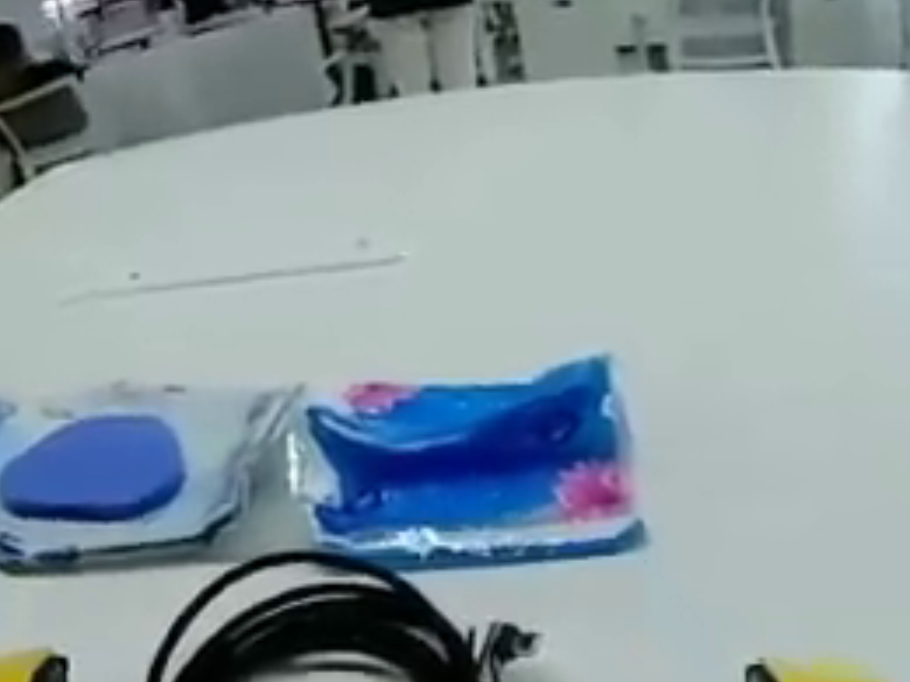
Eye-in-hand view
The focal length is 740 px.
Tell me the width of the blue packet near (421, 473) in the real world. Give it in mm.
133 mm
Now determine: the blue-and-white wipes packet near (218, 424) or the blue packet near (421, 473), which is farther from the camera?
the blue-and-white wipes packet
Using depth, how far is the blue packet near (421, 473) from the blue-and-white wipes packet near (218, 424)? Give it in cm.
11.6 cm
